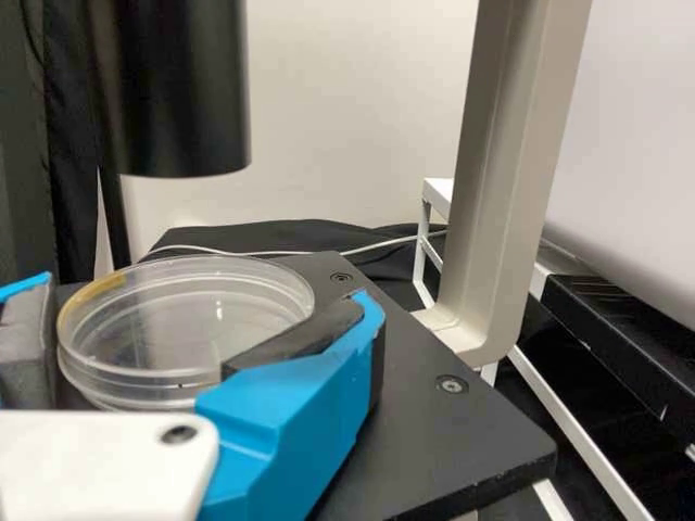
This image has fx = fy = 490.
camera range to the surface at [463, 431]: 16 cm.
the beige microscope post near [490, 183] vs the dark cylinder near [175, 87] nearer: The dark cylinder.
farther from viewpoint the surface at [543, 99] vs the surface at [450, 320]: The surface at [450, 320].
proximity winner the surface at [128, 191] vs the surface at [240, 137]: The surface at [240, 137].
point-to-point distance the dark cylinder near [175, 87]–the beige microscope post near [490, 183]: 13 cm.
